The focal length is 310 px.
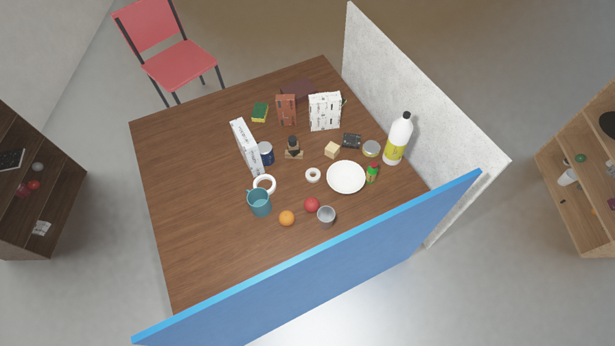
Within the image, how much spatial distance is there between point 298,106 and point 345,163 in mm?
460

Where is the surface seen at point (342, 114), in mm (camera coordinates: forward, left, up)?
(1655, -184, 308)

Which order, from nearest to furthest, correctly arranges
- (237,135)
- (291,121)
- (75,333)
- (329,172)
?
(237,135), (329,172), (291,121), (75,333)

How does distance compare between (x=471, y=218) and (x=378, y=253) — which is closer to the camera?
(x=378, y=253)

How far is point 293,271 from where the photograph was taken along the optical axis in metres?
0.99

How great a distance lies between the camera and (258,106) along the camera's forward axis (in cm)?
165.5

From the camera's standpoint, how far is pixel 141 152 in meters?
1.57

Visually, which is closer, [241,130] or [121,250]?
[241,130]

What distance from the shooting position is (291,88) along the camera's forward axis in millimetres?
1702

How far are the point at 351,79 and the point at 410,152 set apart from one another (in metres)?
0.65

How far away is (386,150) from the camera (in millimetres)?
1433

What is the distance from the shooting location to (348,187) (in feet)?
4.67

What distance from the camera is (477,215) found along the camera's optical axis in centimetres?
211.2

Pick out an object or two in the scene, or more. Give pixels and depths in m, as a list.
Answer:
- bottle (371,172): 1.355 m
- sponge (259,112): 1.634 m
- box (325,110): 1.486 m

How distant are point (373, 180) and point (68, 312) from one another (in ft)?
6.42

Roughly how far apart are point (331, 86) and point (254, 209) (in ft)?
2.87

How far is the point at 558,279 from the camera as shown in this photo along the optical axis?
74.04 inches

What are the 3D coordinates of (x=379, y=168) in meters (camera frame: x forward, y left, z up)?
(1.475, -0.342, 0.021)
